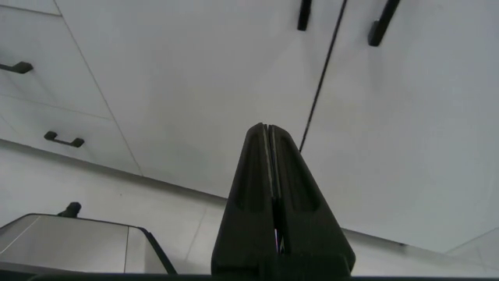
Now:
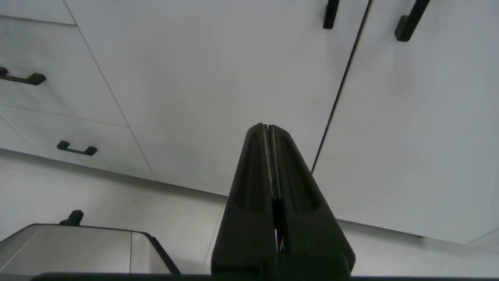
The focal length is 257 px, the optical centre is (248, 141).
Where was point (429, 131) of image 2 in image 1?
[405, 137]
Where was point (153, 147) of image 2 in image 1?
[139, 142]
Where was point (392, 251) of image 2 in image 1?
[373, 257]
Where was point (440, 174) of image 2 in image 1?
[418, 181]
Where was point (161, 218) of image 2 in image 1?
[145, 213]
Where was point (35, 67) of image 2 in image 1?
[22, 56]
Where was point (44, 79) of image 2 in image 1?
[30, 68]
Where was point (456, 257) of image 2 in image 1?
[436, 265]
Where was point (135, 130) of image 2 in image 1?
[120, 124]
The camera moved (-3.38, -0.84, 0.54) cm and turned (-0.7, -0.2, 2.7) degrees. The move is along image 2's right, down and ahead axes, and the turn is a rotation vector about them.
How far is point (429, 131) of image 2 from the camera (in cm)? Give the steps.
Match in image 1: (405, 137)
Lens distortion: small
Corrected for the turn = (405, 137) rotated by (0.7, 0.2, -2.7) degrees = (406, 126)
Shift in x = 406 − 429 = -23 px
Pixels from centre = 406 − 248 = 158 px
Depth = (focal length × move right − pixels from centre × move ahead) / shift = (257 × (-3.38) − 158 × 0.54) / (-23) = (-868.66 − 85.32) / (-23) = -953.98 / (-23) = 41.5 cm
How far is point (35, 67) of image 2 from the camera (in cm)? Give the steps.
Match in image 1: (22, 56)
Lens distortion: small
Corrected for the turn = (22, 56) rotated by (0.7, 0.2, -2.7) degrees = (19, 64)
Shift in x = 19 − 35 = -16 px
Pixels from centre = 19 − 248 = -229 px
Depth = (focal length × move right − pixels from centre × move ahead) / shift = (257 × (-3.38) − (-229) × 0.54) / (-16) = (-868.66 − (-123.66)) / (-16) = -745 / (-16) = 46.6 cm
